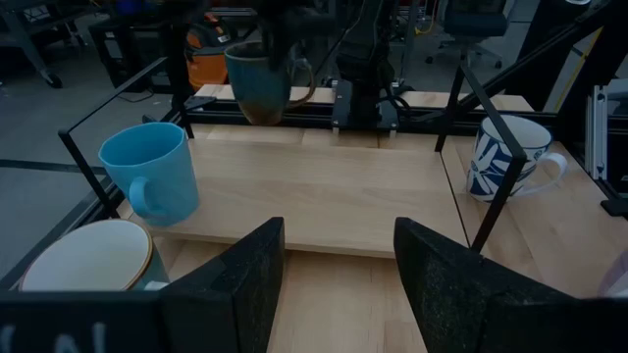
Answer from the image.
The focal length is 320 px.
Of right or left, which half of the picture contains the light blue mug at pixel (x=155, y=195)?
left

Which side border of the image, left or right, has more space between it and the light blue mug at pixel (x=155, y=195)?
right

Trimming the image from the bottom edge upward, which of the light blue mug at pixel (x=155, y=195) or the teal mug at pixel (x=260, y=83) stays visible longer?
the teal mug

